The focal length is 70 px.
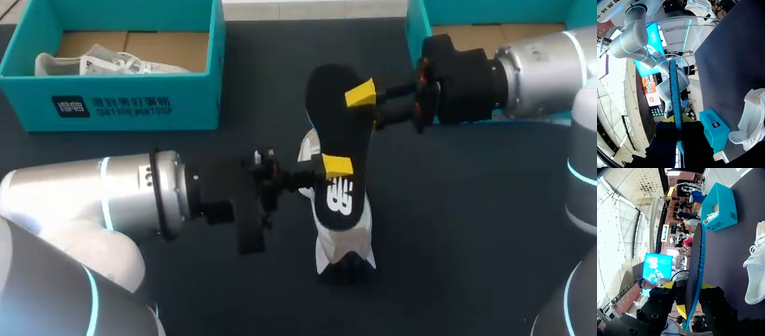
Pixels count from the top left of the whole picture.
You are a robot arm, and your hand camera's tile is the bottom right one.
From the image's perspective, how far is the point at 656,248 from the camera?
660.7 centimetres

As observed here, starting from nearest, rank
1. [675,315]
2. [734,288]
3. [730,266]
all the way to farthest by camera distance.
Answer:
[734,288] → [730,266] → [675,315]

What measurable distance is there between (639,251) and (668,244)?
2.670 meters

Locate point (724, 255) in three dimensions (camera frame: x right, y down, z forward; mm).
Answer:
(302, 22, 445)

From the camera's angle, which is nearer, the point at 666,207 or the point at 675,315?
the point at 675,315

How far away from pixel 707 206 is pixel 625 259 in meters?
5.621

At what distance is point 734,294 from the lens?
0.268 meters

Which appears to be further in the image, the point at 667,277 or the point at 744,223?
the point at 667,277

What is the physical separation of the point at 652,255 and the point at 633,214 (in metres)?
5.220

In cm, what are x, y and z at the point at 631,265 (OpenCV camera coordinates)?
(-381.1, 95.1, 461.4)

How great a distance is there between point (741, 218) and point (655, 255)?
1564 millimetres

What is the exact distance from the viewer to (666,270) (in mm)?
1488

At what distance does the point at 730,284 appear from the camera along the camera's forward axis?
0.330 m

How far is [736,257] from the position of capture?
324 millimetres

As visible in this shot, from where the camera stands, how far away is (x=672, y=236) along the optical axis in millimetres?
6497

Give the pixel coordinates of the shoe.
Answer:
(762,262)

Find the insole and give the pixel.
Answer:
(695, 262)

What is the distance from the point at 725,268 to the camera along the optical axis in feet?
1.366

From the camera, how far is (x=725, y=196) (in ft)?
0.967
